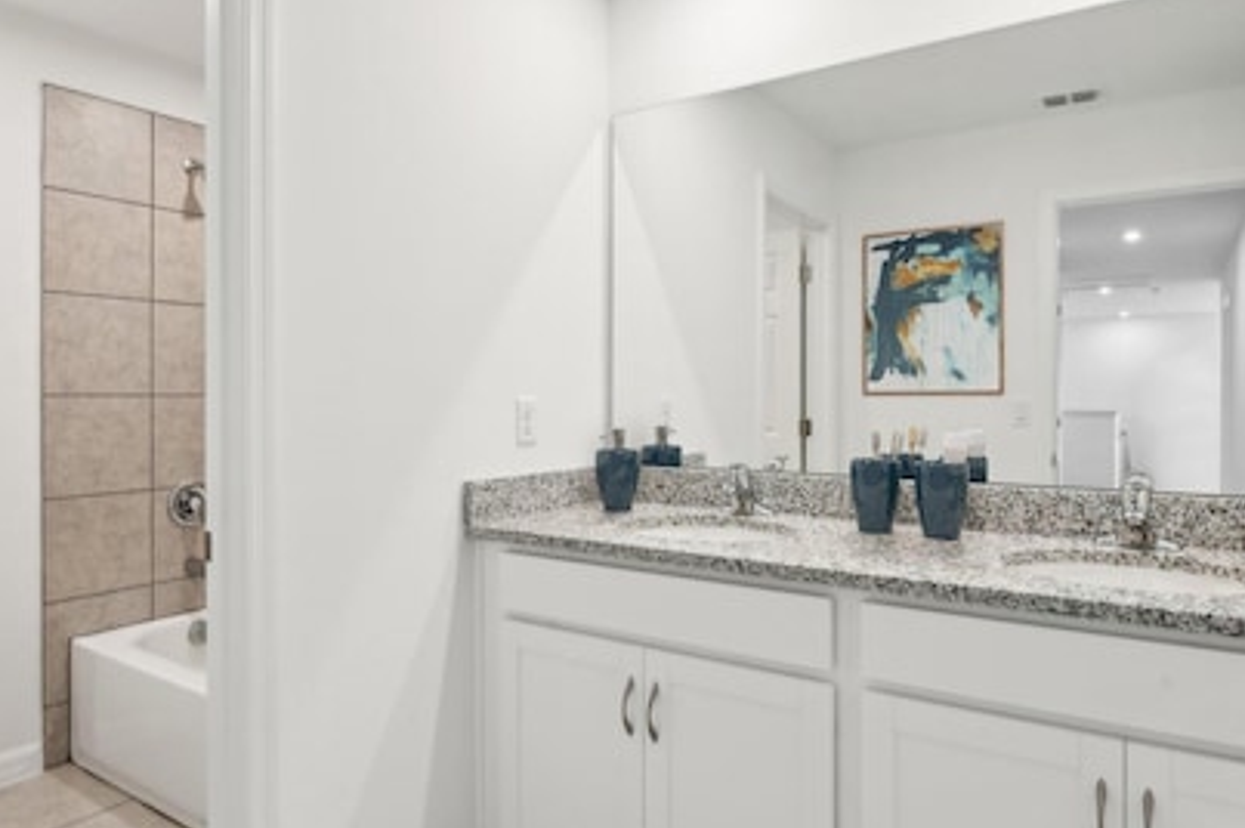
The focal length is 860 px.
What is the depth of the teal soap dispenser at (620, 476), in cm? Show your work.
Edges: (616, 427), (616, 514)
True size ≈ 22.2 cm
Size in pixels = 514 − 427 = 87 px
Depth = focal length × true size ÷ size in pixels = 860 × 22.2 ÷ 87 = 219.4 cm
